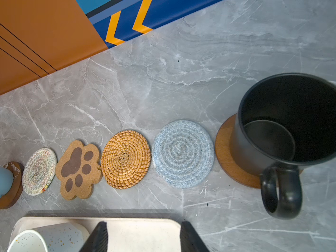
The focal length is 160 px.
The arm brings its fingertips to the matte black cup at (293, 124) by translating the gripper 184mm to the right, 14mm up and 119mm forward.
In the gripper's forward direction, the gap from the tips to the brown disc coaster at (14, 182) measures 248mm.
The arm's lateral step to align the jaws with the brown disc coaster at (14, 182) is 321mm to the left.
